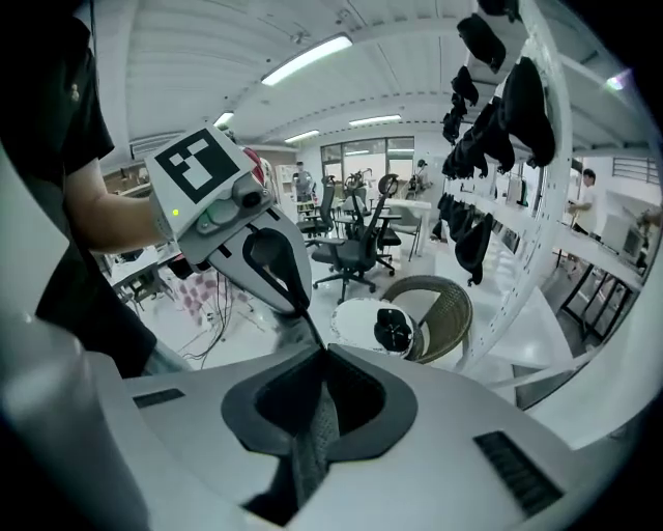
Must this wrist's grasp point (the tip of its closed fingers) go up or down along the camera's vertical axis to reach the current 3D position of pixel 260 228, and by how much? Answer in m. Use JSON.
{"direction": "up", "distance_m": 0.091}

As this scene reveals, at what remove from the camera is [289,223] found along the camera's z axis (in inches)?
6.75

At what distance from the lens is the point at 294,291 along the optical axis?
0.166 meters

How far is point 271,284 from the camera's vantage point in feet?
0.473

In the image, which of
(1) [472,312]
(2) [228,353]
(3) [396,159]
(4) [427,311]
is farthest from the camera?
(3) [396,159]

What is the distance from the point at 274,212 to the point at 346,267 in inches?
46.49

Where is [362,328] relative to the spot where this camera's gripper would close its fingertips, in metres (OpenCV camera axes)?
(0.163, 0.253, 0.621)

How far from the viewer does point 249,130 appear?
2790mm

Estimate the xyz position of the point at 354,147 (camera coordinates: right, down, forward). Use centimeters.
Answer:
(67.1, -319.1, 364.5)

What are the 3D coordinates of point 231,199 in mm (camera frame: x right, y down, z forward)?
(-93, -62, 128)

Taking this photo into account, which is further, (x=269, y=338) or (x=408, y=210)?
(x=408, y=210)

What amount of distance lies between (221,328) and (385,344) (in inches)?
56.10

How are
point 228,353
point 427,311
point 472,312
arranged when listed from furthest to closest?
point 228,353
point 427,311
point 472,312

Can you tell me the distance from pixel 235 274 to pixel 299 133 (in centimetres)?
467.4

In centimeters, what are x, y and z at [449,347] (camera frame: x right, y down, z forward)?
(36.8, 25.5, 38.3)

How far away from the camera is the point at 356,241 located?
1594mm

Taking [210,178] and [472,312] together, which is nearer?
[210,178]

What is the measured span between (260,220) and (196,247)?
0.068m

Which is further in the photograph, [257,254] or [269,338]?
[269,338]

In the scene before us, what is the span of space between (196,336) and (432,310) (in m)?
1.895

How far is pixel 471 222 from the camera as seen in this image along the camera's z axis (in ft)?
1.873

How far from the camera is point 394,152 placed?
128.86 inches

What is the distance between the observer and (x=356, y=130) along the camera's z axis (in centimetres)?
335.7

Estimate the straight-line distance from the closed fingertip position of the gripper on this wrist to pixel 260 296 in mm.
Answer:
69

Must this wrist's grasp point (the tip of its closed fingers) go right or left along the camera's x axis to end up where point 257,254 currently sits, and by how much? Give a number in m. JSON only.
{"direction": "left", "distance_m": 0.080}

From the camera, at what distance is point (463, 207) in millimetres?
686

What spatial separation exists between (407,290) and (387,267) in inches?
38.56
